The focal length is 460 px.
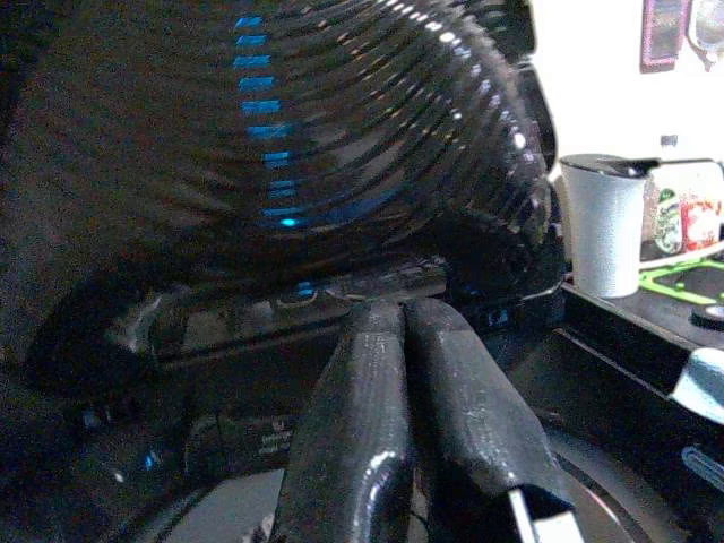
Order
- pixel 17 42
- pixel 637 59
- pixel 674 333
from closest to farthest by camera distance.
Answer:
1. pixel 17 42
2. pixel 674 333
3. pixel 637 59

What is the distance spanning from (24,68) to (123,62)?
68mm

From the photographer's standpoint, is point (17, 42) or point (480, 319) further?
point (480, 319)

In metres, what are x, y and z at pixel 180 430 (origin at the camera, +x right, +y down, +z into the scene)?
(-0.182, 0.150, 0.433)

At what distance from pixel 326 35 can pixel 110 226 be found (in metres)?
0.20

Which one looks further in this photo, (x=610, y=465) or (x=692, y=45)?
(x=692, y=45)

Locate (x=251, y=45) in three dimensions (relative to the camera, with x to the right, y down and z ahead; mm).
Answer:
(-81, -154, 307)

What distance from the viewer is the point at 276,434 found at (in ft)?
1.50

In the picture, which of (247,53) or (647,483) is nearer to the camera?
(247,53)

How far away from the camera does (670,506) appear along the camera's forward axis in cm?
36.8

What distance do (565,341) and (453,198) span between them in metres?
0.21

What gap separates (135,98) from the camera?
0.988ft

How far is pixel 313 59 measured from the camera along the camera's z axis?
1.039 feet

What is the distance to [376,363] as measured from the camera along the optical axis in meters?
0.07

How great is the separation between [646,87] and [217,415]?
93.5cm

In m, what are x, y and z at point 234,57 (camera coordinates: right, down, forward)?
(-0.092, -0.145, 0.306)

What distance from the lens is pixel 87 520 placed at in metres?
0.39

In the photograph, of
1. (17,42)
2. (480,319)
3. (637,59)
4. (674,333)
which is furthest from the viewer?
(637,59)

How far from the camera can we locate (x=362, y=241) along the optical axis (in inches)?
14.46

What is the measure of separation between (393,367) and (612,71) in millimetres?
976

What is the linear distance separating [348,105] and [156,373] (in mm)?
290

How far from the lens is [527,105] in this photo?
37.9 centimetres

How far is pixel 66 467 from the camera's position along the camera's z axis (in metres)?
0.40
